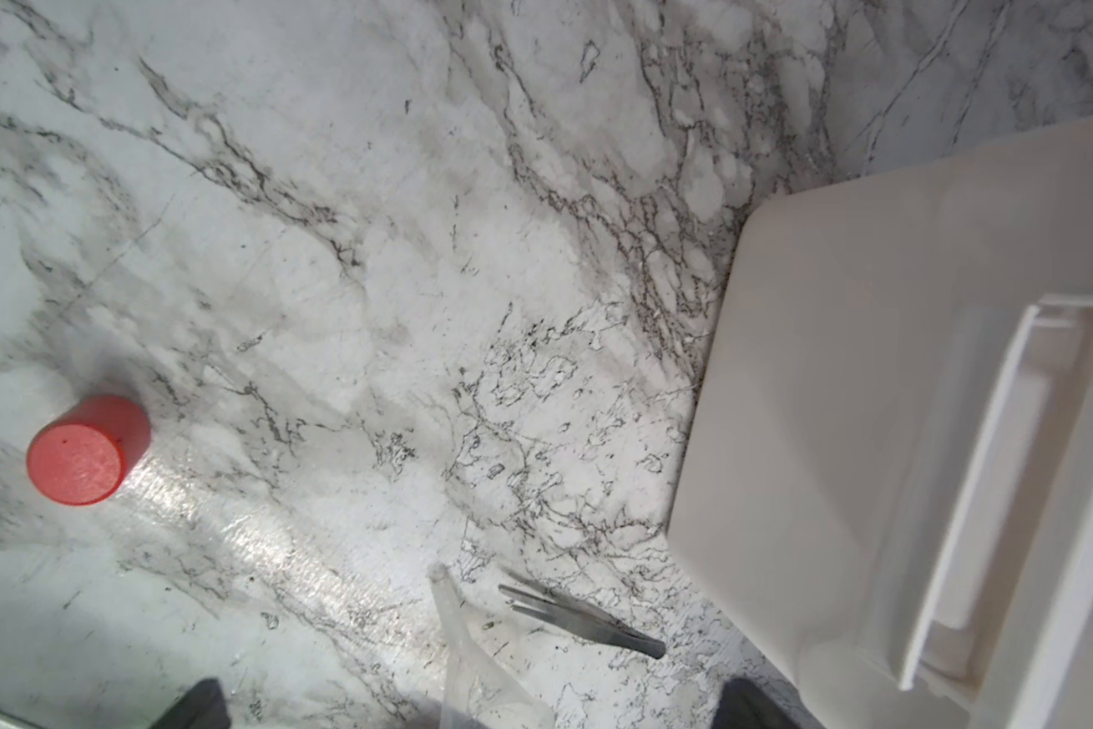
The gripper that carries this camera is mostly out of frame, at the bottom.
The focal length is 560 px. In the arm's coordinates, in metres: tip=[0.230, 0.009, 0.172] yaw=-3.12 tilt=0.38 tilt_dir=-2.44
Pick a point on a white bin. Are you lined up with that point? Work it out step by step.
White bin: at (959, 508)
Spot straight below the gripper: (350, 429)
Gap right in the picture ≈ 0.128 m
Gap up in the picture ≈ 0.015 m (measured parallel to the ground, though from here the point appears below the landing spot)
Picture right, in the arm's axes = (cos(yaw), sin(yaw)) = (cos(-3.12), sin(-3.12)) = (-1.000, -0.022)
Picture up, in the arm's axes = (-sin(yaw), cos(yaw)) = (0.022, -1.000)
Move = gap right * picture right + gap up * picture up = 0.128 * (-1.000, -0.022) + 0.015 * (0.022, -1.000) = (-0.128, -0.018) m
Target = tip + move = (0.230, 0.009) + (-0.128, -0.018) = (0.102, -0.009) m
Distance to move = sqrt((-0.128)^2 + (-0.018)^2) = 0.129 m
Lined up (within 0.02 m)? 0.129 >= 0.02, so no
